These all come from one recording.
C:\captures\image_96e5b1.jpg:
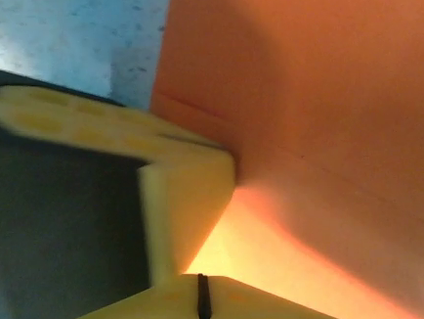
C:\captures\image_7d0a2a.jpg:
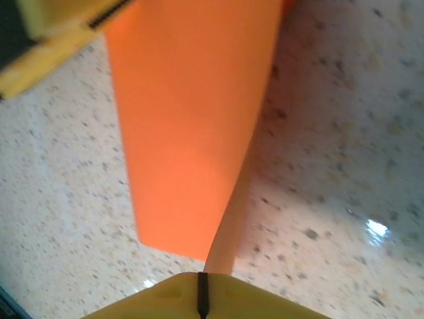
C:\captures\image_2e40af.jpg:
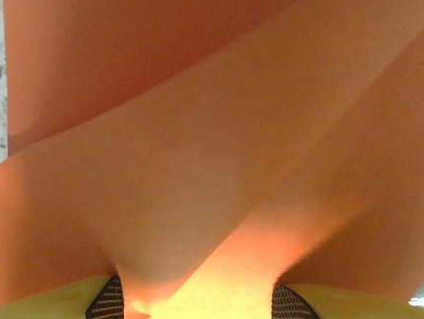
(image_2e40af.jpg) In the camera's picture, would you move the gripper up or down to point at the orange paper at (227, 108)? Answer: up
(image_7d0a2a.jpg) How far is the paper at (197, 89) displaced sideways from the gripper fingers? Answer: left by 2 mm
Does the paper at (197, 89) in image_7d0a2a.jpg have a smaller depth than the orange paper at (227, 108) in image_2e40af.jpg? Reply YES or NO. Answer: NO
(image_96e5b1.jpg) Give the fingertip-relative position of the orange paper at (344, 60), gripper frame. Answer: right by 32 mm / up by 52 mm / forward by 20 mm
